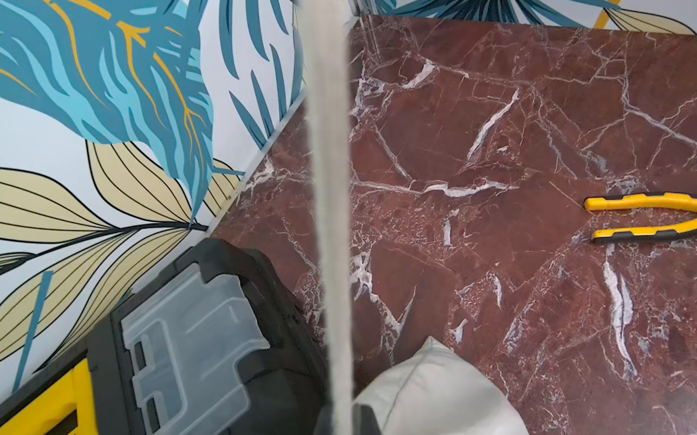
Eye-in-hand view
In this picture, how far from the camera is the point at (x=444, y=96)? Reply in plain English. 0.543m.
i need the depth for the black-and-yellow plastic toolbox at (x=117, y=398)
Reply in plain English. That's 0.263m.
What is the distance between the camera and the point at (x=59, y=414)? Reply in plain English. Estimated at 0.281m.
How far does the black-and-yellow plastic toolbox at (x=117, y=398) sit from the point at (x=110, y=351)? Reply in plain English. ~0.039m
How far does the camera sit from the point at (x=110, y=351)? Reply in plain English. Somewhere near 0.285m.
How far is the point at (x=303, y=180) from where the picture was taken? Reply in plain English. The camera is 0.555m from the point at (x=303, y=180).
